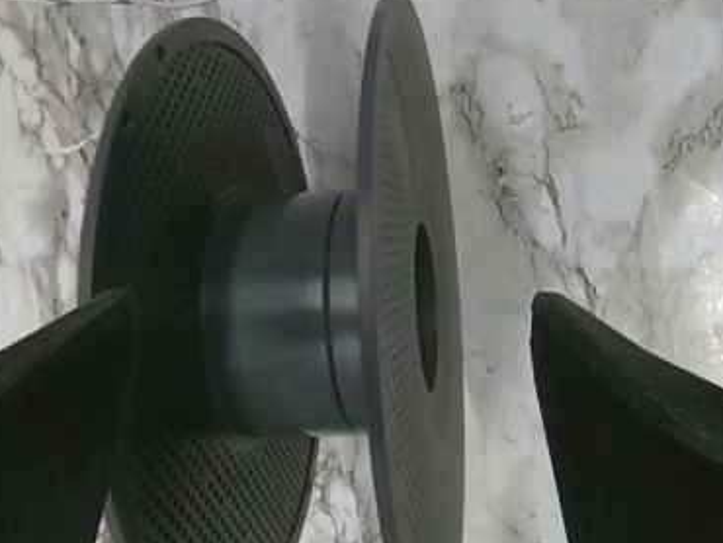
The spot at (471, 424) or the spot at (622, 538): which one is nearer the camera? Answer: the spot at (622, 538)
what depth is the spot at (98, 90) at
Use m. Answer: 0.37 metres
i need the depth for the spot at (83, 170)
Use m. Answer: 0.38 metres
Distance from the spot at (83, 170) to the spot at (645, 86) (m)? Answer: 0.27 metres
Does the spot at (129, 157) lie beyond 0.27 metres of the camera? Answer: nope
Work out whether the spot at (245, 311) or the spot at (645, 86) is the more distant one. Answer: the spot at (645, 86)
